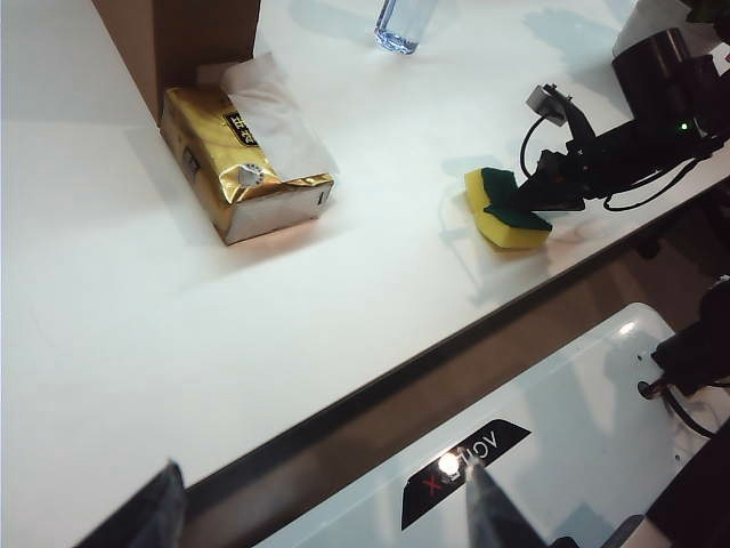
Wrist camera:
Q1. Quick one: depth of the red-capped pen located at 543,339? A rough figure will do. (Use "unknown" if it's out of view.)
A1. unknown

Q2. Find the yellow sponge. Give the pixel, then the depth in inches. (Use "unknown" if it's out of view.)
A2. 502,207, 22 inches

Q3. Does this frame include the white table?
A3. Yes

